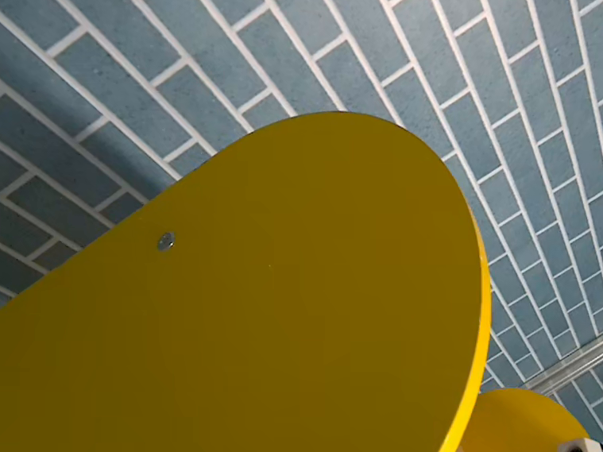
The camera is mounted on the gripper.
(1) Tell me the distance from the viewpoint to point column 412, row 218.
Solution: Around 21.5 centimeters
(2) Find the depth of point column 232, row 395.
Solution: Around 22.2 centimeters
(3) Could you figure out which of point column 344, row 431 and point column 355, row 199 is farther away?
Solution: Point column 355, row 199
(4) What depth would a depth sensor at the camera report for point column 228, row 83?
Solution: Around 48.4 centimeters
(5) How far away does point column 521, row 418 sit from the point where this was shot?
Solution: Around 60.8 centimeters
